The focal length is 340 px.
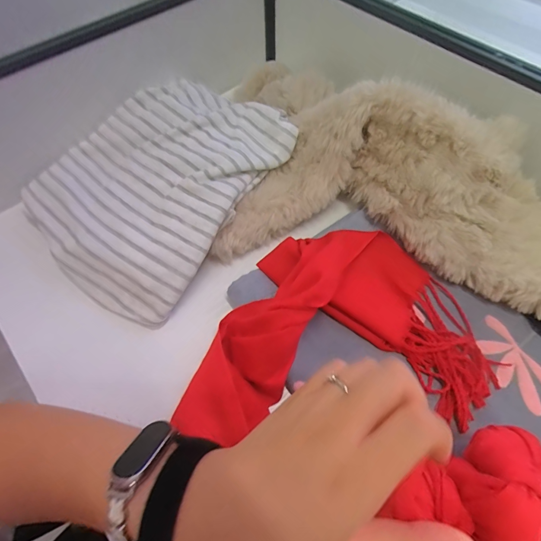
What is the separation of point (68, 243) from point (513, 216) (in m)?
0.438

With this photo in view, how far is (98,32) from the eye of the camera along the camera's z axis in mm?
350

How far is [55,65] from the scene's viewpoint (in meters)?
0.361

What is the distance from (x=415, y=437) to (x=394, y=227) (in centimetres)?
26.0

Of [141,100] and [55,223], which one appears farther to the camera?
[141,100]

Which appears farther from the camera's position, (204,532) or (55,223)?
(55,223)

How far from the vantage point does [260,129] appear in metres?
0.389

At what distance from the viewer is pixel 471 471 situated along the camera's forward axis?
0.178 m

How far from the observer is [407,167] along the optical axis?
340 mm

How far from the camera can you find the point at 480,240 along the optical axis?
32.1 cm

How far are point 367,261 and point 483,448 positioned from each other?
0.627ft

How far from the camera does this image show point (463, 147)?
0.311m

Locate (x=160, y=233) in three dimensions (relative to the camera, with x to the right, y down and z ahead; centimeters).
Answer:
(-11.1, -3.7, 34.4)

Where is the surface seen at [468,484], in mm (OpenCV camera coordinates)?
(103, 112, 177)

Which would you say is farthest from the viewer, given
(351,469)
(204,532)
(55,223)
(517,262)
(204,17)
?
(204,17)

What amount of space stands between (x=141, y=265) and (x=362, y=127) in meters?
0.258

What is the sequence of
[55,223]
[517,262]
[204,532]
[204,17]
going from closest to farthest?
[204,532]
[517,262]
[55,223]
[204,17]

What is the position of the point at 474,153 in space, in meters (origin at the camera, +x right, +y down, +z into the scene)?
(0.187, -0.107, 0.310)

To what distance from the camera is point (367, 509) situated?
15.1 centimetres

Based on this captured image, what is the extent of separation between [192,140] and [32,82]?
17.7 centimetres

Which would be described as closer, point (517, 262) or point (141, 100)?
point (517, 262)

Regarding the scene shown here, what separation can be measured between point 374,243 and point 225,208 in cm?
16.0

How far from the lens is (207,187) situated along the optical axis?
35.4 centimetres
